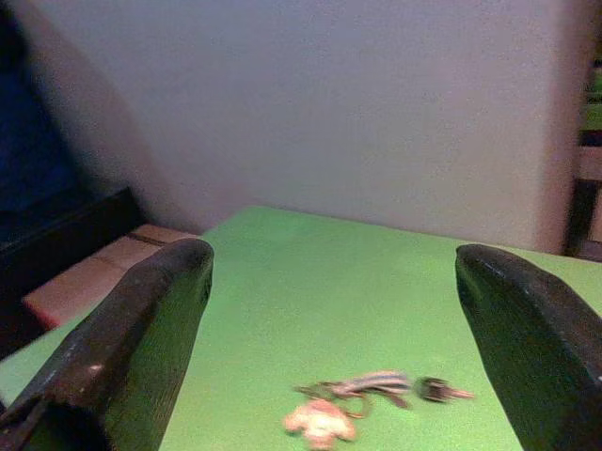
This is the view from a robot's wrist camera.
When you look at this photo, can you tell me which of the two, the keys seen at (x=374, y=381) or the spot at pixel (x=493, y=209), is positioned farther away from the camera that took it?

the spot at pixel (x=493, y=209)

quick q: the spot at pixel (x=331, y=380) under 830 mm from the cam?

yes

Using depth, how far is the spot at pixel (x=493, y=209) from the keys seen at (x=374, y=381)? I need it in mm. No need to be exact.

276 mm

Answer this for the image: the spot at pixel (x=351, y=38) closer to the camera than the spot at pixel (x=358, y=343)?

no

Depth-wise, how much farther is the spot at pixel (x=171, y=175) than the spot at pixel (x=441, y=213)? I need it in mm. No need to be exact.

305 mm

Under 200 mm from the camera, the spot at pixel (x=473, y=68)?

no

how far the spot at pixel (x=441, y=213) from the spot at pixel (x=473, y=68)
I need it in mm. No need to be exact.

193 mm

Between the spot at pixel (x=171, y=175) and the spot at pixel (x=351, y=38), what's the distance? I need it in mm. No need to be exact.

522 mm

